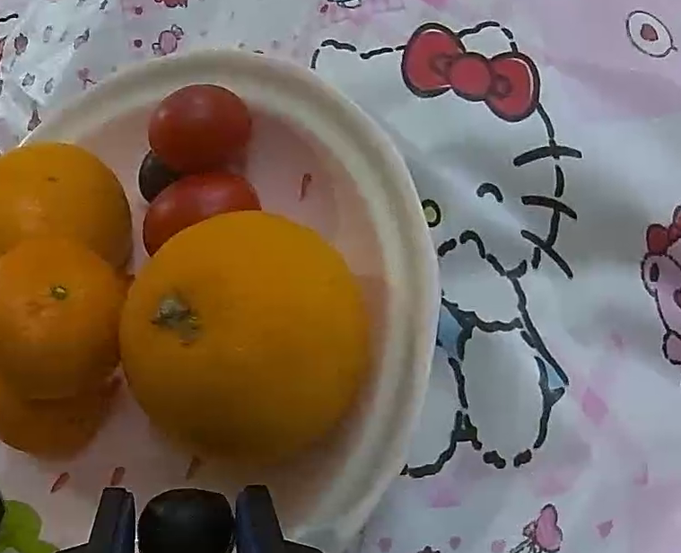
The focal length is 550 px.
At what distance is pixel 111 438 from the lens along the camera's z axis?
171 mm

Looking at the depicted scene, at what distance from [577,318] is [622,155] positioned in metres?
0.04

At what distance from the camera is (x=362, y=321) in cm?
13.2

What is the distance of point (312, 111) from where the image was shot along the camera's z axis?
0.16m

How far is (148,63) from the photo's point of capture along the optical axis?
0.19 meters

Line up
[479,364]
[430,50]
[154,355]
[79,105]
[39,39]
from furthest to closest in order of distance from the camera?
1. [39,39]
2. [79,105]
3. [430,50]
4. [479,364]
5. [154,355]

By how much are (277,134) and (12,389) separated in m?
0.11

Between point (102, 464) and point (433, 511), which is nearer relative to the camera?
point (433, 511)

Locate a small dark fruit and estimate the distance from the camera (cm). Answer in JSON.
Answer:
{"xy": [184, 536], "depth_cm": 10.4}

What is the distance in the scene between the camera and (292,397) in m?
0.12

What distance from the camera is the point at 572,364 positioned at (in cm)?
13.0

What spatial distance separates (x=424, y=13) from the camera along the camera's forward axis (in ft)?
0.55

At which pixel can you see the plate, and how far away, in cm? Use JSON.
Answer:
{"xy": [402, 271], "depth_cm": 13.6}

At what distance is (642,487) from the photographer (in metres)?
0.12

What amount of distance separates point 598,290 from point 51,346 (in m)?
0.14

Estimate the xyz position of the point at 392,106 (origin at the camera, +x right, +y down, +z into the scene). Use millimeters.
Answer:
(17, -50, 159)

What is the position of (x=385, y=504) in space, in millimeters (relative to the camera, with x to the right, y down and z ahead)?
(14, 56, 133)

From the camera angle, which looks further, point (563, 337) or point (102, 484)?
point (102, 484)

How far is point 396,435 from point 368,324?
0.03m
